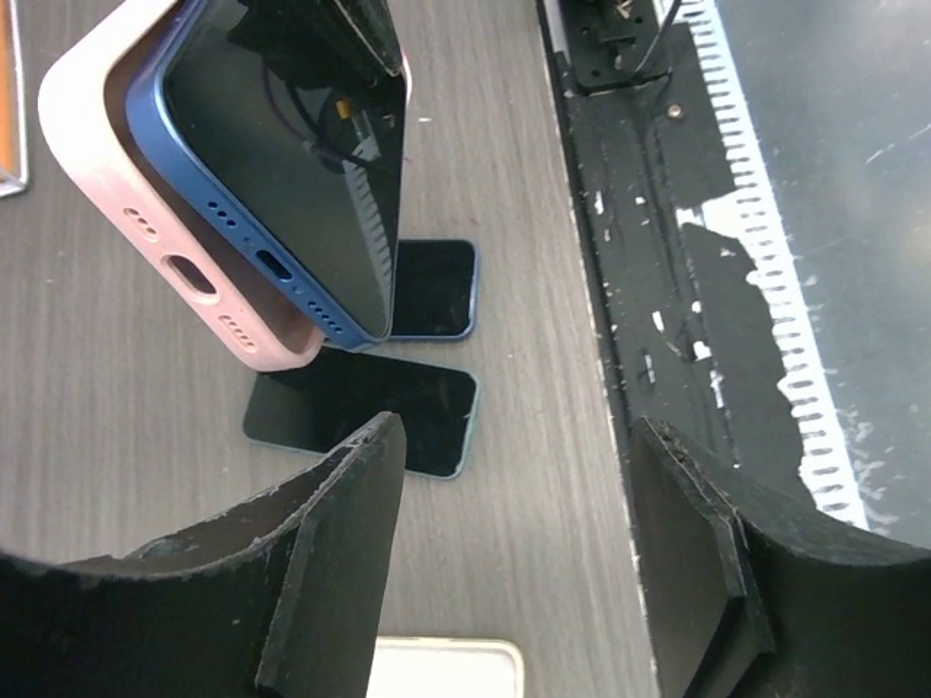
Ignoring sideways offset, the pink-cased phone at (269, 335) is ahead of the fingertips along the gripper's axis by 0.005 meters.
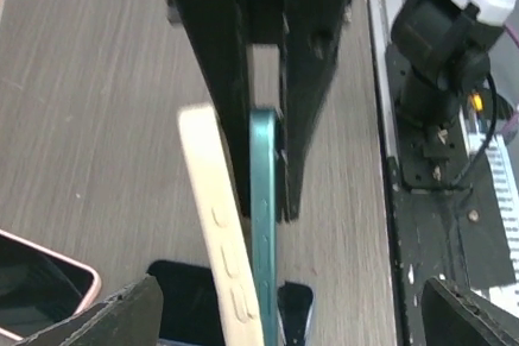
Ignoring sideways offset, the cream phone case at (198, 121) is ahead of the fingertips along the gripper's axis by 0.047 meters.
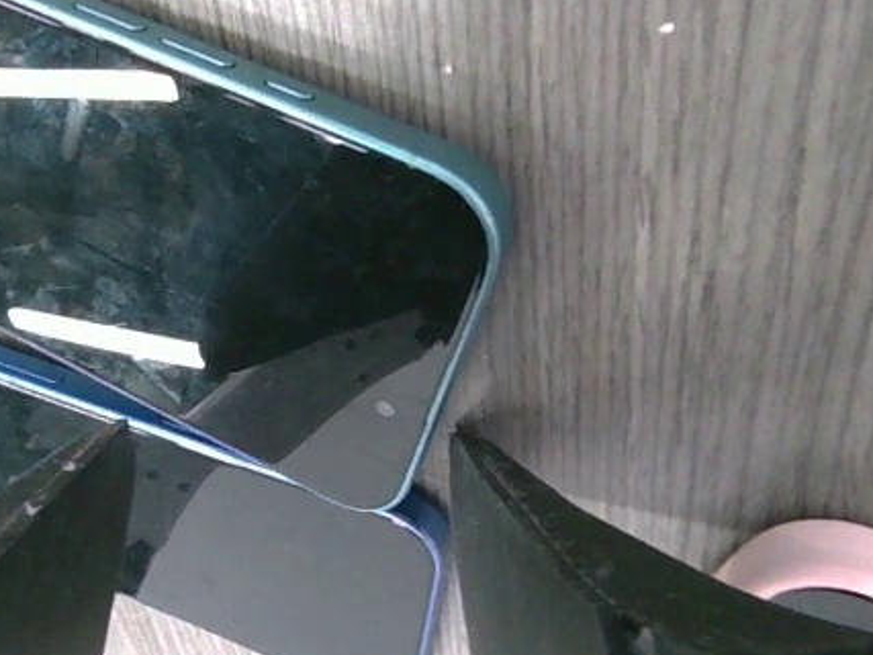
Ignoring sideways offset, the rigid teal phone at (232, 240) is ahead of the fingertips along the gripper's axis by 0.013 meters.
